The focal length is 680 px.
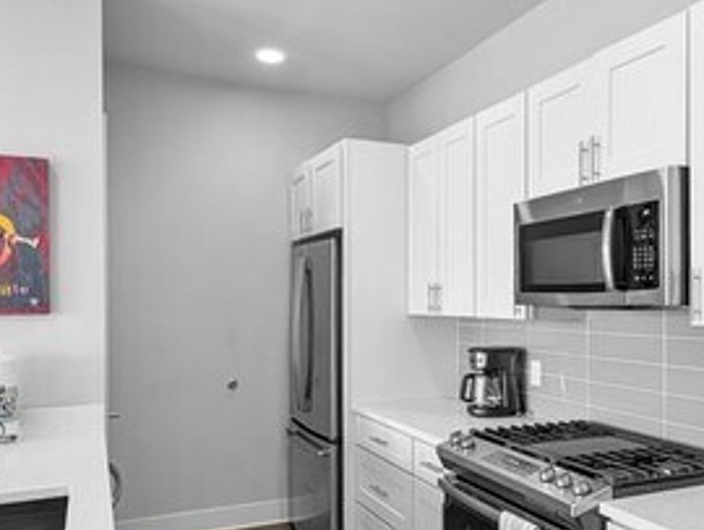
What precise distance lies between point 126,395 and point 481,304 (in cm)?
218

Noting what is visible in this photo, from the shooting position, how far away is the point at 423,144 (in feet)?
11.4

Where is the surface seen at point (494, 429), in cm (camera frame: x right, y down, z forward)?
(55, 64, 254)

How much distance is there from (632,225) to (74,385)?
218 centimetres

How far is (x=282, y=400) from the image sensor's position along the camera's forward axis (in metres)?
4.32

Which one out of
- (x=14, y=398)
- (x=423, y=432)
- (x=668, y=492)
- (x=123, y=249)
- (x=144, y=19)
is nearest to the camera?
(x=668, y=492)

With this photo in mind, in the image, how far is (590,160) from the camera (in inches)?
89.1

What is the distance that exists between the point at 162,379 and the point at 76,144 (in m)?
1.68

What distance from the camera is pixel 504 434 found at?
94.3 inches

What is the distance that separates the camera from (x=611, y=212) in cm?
203

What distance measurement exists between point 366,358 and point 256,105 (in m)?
1.80

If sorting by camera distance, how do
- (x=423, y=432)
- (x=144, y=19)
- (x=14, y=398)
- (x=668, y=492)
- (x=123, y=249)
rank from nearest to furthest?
(x=668, y=492) → (x=14, y=398) → (x=423, y=432) → (x=144, y=19) → (x=123, y=249)

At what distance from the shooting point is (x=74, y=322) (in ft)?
9.18

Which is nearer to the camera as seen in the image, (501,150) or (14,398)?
(14,398)

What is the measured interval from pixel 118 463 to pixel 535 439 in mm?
2546

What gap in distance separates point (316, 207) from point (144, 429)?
63.5 inches

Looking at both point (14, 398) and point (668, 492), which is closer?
point (668, 492)

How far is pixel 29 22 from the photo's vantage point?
281cm

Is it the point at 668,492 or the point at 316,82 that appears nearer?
the point at 668,492

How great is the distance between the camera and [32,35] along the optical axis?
2809 mm

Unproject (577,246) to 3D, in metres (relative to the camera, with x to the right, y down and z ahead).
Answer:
(0.76, -0.05, 2.23)

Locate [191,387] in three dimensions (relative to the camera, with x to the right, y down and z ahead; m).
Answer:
(-0.93, 0.75, 4.11)

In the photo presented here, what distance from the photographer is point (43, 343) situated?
2.75 m
